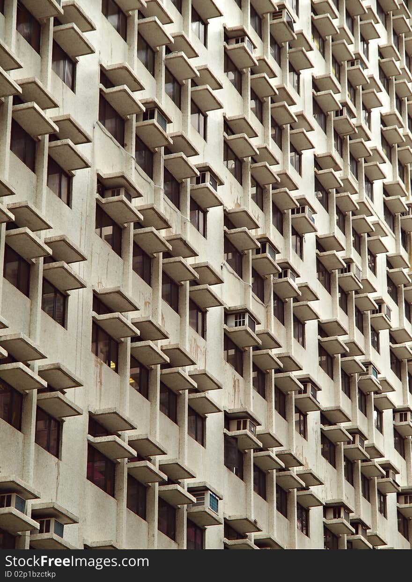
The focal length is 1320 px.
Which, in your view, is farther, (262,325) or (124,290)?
(262,325)

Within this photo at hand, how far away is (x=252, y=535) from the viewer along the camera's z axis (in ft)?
130

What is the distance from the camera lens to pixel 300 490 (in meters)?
44.1

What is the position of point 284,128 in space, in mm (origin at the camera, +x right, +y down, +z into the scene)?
(2834, -5819, 47500)

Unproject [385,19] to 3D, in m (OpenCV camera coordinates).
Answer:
(8.21, -12.42, 60.50)

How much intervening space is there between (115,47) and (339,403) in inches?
655

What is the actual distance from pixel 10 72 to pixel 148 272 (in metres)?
7.39

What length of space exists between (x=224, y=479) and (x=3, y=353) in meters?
11.6

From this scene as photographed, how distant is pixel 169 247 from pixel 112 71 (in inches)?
202

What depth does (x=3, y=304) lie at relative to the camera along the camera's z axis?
101 feet

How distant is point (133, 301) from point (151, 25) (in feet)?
29.6

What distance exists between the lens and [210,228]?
4125 cm

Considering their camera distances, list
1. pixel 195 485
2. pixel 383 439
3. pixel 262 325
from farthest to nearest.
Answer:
pixel 383 439
pixel 262 325
pixel 195 485

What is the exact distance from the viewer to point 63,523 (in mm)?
30516

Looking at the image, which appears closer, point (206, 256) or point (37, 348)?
point (37, 348)

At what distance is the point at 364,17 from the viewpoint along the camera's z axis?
5725cm

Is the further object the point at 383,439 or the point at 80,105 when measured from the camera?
the point at 383,439

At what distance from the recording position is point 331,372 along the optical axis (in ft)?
159

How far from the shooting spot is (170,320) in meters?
37.8

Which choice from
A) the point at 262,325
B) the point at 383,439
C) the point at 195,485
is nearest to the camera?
the point at 195,485

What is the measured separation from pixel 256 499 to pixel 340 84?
2020 centimetres

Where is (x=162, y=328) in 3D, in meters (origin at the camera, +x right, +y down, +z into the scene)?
(-1.18, 1.02, 35.72)

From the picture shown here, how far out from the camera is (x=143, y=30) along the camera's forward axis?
38906 millimetres
